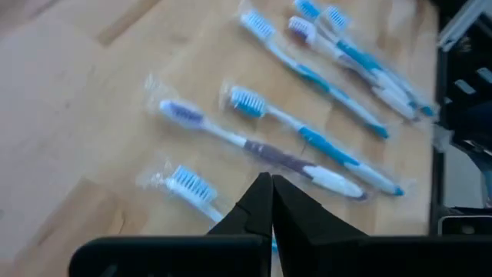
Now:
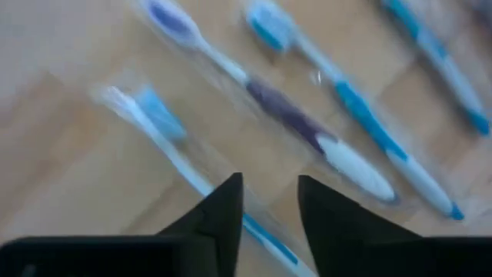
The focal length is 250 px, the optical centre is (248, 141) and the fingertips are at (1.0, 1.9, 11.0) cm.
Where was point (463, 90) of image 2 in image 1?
[365, 115]
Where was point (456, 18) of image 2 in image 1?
[342, 75]
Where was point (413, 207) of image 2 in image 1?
[374, 196]
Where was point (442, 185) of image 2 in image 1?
[385, 175]
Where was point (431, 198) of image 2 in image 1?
[380, 185]
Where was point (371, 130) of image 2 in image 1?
[332, 153]
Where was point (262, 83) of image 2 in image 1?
[256, 142]
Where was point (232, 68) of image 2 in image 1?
[234, 137]
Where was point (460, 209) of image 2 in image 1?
[400, 187]
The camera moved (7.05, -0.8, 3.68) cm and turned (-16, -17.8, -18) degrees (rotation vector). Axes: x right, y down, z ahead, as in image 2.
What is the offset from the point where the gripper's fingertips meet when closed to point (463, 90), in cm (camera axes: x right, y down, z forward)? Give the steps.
In image 1: (365, 115)
Lens distortion: small
Without the rotation = (365, 115) rotated by (16, 17.8, 18) degrees = (507, 91)
Shift in x = 507 - 463 = 44 px
Pixels from centre = 507 - 248 = 259 px
Depth = (focal length * move right - pixels from centre * move ahead) / shift = (250 * 7.05 - 259 * 3.68) / 44 = (1762.5 - 953.12) / 44 = 809.38 / 44 = 18.4 cm
Right of the camera: about 16.1 cm
Down from the camera: about -3.8 cm
From the fingertips = (right, down, depth) - fingertips = (16.1, -3.8, 18.4) - (1.0, 1.9, 11.0) = (15.1, -5.7, 7.4) cm
Between the fingers? no
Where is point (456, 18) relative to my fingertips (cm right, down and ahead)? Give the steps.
In image 1: (342, 75)
Lens distortion: small
Without the rotation = (342, 75) rotated by (16, 17.8, 18) degrees = (502, 28)
Shift in x = 502 - 456 = 46 px
Pixels from centre = 502 - 248 = 254 px
Depth = (focal length * move right - pixels from centre * move ahead) / shift = (250 * 7.05 - 254 * 3.68) / 46 = (1762.5 - 934.72) / 46 = 827.78 / 46 = 18.0 cm
Right of the camera: about 15.2 cm
Down from the camera: about -8.9 cm
From the fingertips = (right, down, depth) - fingertips = (15.2, -8.9, 18.0) - (1.0, 1.9, 11.0) = (14.2, -10.8, 7.0) cm
Between the fingers? no
